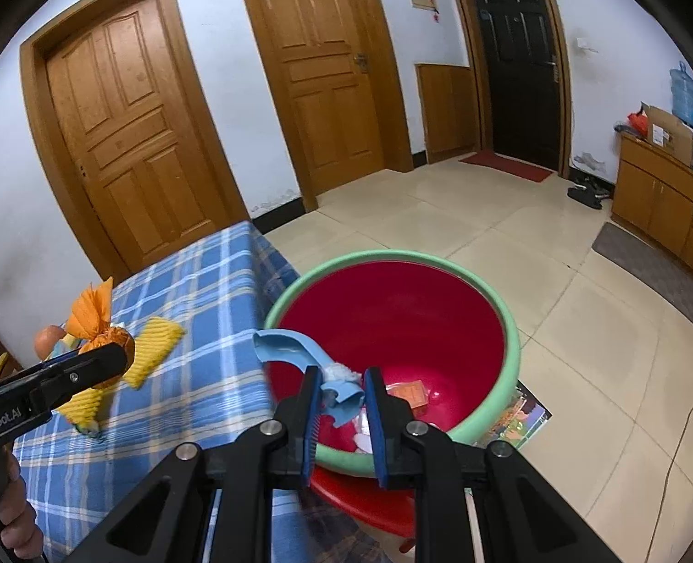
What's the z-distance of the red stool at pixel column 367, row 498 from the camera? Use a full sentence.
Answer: Along the camera's viewing axis, the red stool at pixel column 367, row 498 is 18.8 cm out.
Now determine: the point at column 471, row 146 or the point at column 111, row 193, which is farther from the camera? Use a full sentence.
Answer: When the point at column 471, row 146 and the point at column 111, row 193 are compared by camera distance, the farther is the point at column 471, row 146.
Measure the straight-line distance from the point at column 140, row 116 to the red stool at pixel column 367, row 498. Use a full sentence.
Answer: The actual distance between the point at column 140, row 116 and the red stool at pixel column 367, row 498 is close to 193.4 cm.
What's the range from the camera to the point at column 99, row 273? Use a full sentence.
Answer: The distance between the camera and the point at column 99, row 273 comes out to 116.1 cm.
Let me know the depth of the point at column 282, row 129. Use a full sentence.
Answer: The distance between the lens and the point at column 282, row 129 is 146.6 cm.
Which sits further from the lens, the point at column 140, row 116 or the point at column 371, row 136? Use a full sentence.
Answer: Of the point at column 371, row 136 and the point at column 140, row 116, the one sitting further away is the point at column 371, row 136.
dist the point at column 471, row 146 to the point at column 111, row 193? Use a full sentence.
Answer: In the real scene, the point at column 471, row 146 and the point at column 111, row 193 are separated by 299.7 cm, point to point.
